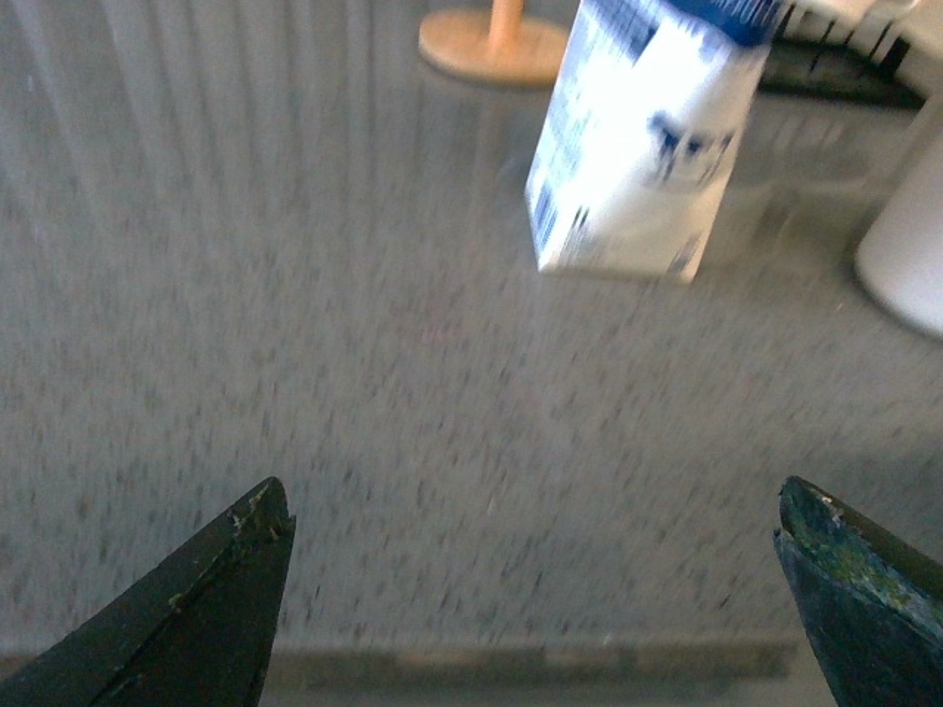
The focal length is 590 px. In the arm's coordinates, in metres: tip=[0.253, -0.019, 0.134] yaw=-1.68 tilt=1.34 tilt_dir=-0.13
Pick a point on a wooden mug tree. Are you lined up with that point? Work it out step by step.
Wooden mug tree: pixel (498, 44)
Spot straight below the gripper: (468, 648)
Error right in the picture ≈ 0.015 m
Error up in the picture ≈ 0.426 m
Picture right, in the arm's axes = (cos(yaw), sin(yaw)) = (cos(-1.68), sin(-1.68)) = (-0.109, -0.994)
Picture up, in the arm's axes = (-sin(yaw), cos(yaw)) = (0.994, -0.109)
Move = error right · picture right + error up · picture up = 0.015 · (-0.109, -0.994) + 0.426 · (0.994, -0.109) = (0.422, -0.061) m
New position = tip + move = (0.253, -0.019) + (0.422, -0.061) = (0.675, -0.080) m
Distance to move = √(0.422² + (-0.061)²) = 0.426 m
Lined up (within 0.02 m)? 0.426 ≥ 0.02, so no
